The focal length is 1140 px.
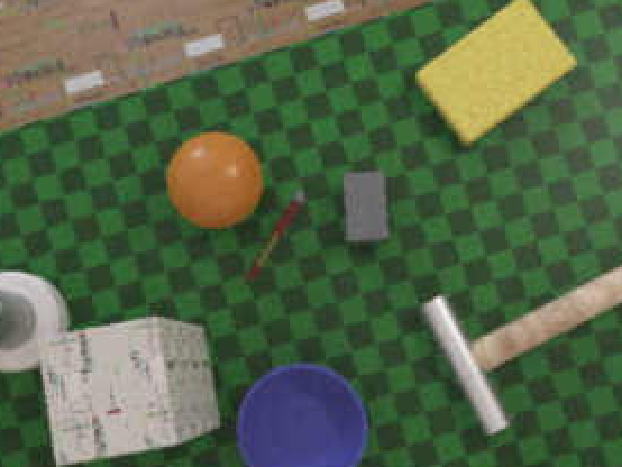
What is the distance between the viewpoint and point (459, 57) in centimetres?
89.1

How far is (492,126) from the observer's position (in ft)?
2.93

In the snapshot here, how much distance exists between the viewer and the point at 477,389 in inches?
33.96

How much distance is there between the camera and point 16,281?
34.64 inches

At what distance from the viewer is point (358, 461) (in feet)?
2.80

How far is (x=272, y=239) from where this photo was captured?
2.957ft
